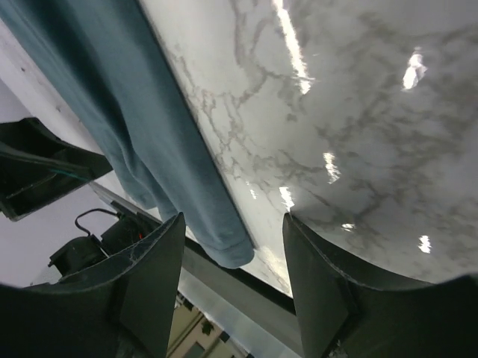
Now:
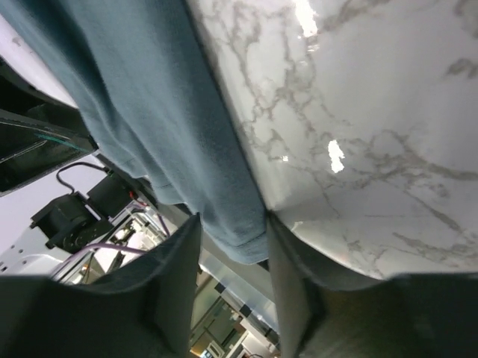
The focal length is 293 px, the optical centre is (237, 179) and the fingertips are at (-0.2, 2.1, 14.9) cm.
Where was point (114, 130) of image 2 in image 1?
[133, 168]
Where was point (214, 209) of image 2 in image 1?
[203, 220]
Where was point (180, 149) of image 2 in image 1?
[178, 177]
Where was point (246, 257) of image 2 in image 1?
[230, 261]
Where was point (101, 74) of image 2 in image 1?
[127, 128]
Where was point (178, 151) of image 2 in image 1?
[177, 178]
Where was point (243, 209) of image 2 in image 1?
[224, 218]
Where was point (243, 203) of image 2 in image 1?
[223, 212]
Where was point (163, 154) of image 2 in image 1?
[167, 182]
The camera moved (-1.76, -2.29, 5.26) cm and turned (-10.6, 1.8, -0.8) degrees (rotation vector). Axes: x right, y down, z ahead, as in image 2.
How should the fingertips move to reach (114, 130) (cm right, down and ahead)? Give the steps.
Match in image 1: (133, 168)
Lens distortion: small
Corrected for the turn = (133, 168) rotated by (10.6, -1.8, 0.8) degrees = (120, 111)
Disparity in y = 111 - 130 = -19 px
Pixels from centre = 111 - 179 = -68 px
Depth = (focal length × move down - pixels from centre × move ahead) / disparity = (293 × (-2.29) - (-68) × 5.26) / (-19) = (-670.97 - (-357.68)) / (-19) = -313.29 / (-19) = 16.5 cm
Right of the camera = (x - centre x) × depth / focal length = (114 - 237) × 16.5 / 293 = -6.9 cm
Down from the camera = (y - centre y) × depth / focal length = (130 - 179) × 16.5 / 293 = -2.8 cm
Offset = (right, down, depth) - fingertips = (-6.9, -2.8, 16.5) - (-0.2, 2.1, 14.9) = (-6.7, -4.9, 1.6) cm
Between the fingers? no
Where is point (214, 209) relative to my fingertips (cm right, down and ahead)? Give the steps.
Match in image 1: (203, 220)
Lens distortion: small
Corrected for the turn = (203, 220) rotated by (10.6, -1.8, 0.8) degrees = (194, 165)
Disparity in y = 165 - 209 = -44 px
Pixels from centre = 165 - 179 = -14 px
Depth = (focal length × move down - pixels from centre × move ahead) / disparity = (293 × (-2.29) - (-14) × 5.26) / (-44) = (-670.97 - (-73.64)) / (-44) = -597.33 / (-44) = 13.6 cm
Right of the camera = (x - centre x) × depth / focal length = (214 - 237) × 13.6 / 293 = -1.1 cm
Down from the camera = (y - centre y) × depth / focal length = (209 - 179) × 13.6 / 293 = 1.4 cm
Offset = (right, down, depth) - fingertips = (-1.1, 1.4, 13.6) - (-0.2, 2.1, 14.9) = (-0.9, -0.7, -1.3) cm
Between the fingers? maybe
